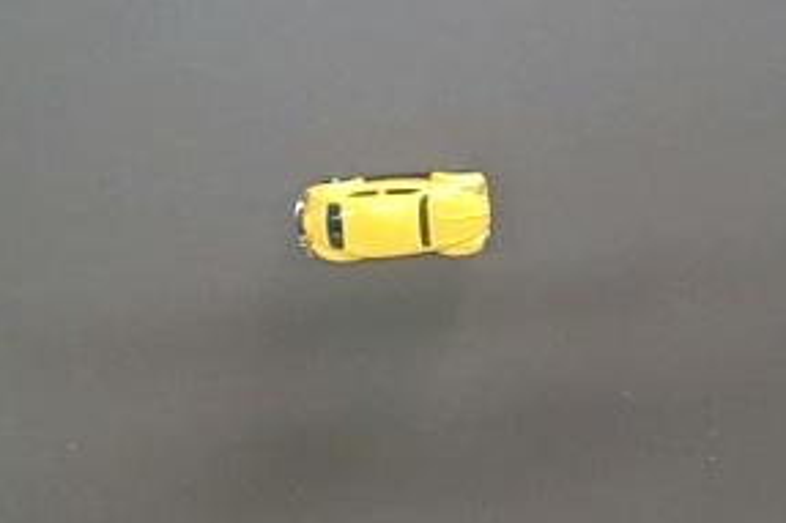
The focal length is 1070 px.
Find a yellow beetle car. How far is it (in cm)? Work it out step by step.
Pixel: (395, 217)
Edge pixels: (297, 222), (491, 212)
Size in the image = √((491 − 297)² + (222 − 212)²) = 194 px
Actual size ≈ 10.9 cm
Distance = focal length × actual size ÷ size in the image = 1070 × 10.9 ÷ 194 = 60.1 cm
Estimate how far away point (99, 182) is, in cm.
61.1
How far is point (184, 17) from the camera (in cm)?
59.1
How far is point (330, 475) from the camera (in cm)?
65.5
